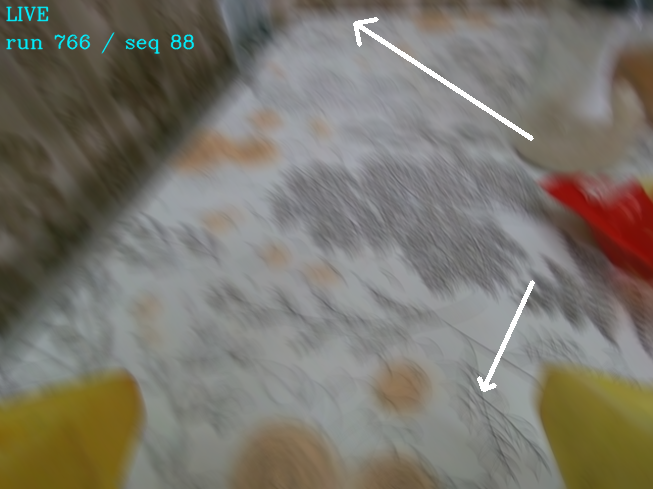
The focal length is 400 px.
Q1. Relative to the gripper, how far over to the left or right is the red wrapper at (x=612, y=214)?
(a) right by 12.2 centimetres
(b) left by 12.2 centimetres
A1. a

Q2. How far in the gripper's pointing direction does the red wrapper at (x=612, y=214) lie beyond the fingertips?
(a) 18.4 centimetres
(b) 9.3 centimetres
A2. b

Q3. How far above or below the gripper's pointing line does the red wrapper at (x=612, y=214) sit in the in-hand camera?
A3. up by 0.8 centimetres

